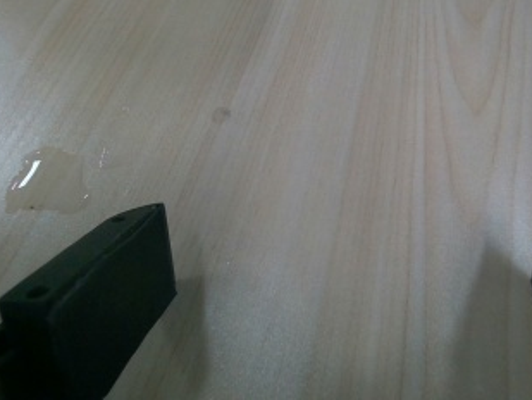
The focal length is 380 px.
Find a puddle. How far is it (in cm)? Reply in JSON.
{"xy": [47, 188], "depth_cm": 10.8}
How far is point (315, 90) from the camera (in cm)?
12.6
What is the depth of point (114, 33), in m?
0.14
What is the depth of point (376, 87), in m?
0.13
